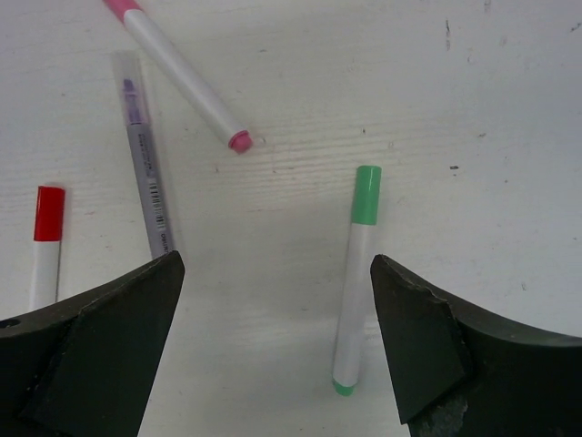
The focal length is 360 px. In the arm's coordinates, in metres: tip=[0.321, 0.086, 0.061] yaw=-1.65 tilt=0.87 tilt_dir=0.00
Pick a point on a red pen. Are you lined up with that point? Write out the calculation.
Red pen: at (45, 240)
Going straight down, the gripper lands at: (286, 252)
Gap right in the image ≈ -0.135 m
Gap up in the image ≈ 0.004 m
Image right, in the arm's axes = (cos(yaw), sin(yaw)) = (cos(-1.65), sin(-1.65)) = (-0.079, -0.997)
Image up, in the arm's axes = (-sin(yaw), cos(yaw)) = (0.997, -0.079)
Move = gap right × image right + gap up × image up = -0.135 × (-0.079, -0.997) + 0.004 × (0.997, -0.079) = (0.015, 0.134) m
New position = tip + move = (0.321, 0.086) + (0.015, 0.134) = (0.336, 0.220) m
Distance to move = √(0.015² + 0.134²) = 0.135 m
Lined up (within 0.02 m)? 0.135 ≥ 0.02, so no
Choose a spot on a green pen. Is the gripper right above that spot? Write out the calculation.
Green pen: at (356, 273)
Going straight down, the gripper lands at: (286, 252)
Gap right in the image ≈ 0.037 m
Gap up in the image ≈ -0.011 m
Image right, in the arm's axes = (cos(yaw), sin(yaw)) = (cos(-1.65), sin(-1.65)) = (-0.079, -0.997)
Image up, in the arm's axes = (-sin(yaw), cos(yaw)) = (0.997, -0.079)
Move = gap right × image right + gap up × image up = 0.037 × (-0.079, -0.997) + (-0.011) × (0.997, -0.079) = (-0.014, -0.036) m
New position = tip + move = (0.321, 0.086) + (-0.014, -0.036) = (0.307, 0.050) m
Distance to move = √((-0.014)² + (-0.036)²) = 0.039 m
Lined up (within 0.02 m)? 0.039 ≥ 0.02, so no
